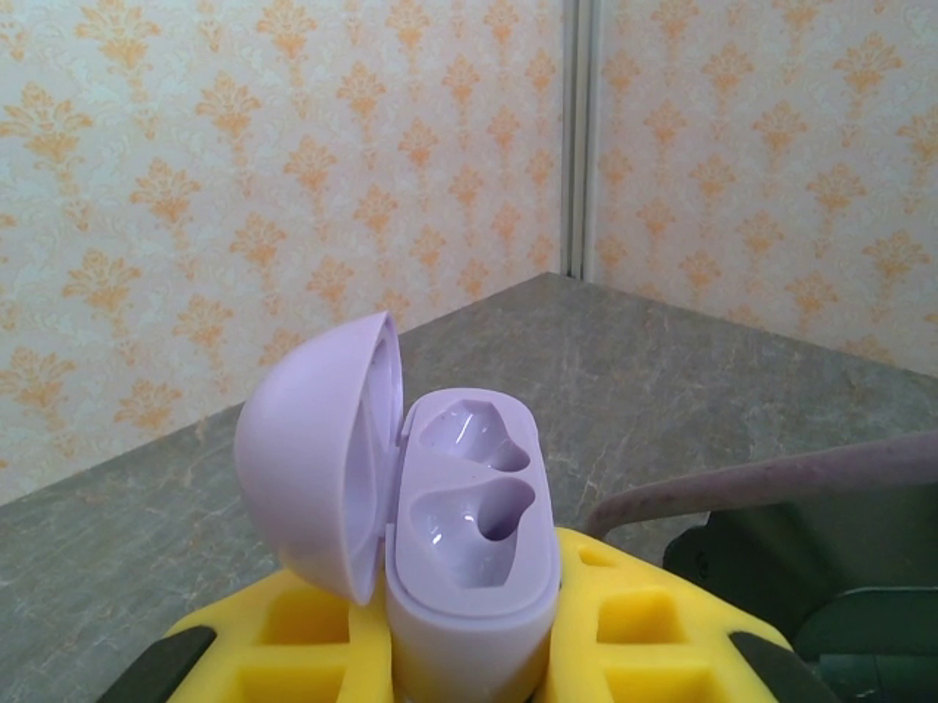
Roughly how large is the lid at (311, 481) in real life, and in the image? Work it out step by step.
True size: about 2.9 cm
Opposite edges: (298, 573), (333, 330)
Size in the image = sqrt((333 - 298)^2 + (573 - 330)^2) = 246 px
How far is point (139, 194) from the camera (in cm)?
48.7
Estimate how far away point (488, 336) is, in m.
0.710
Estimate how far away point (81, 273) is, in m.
0.475
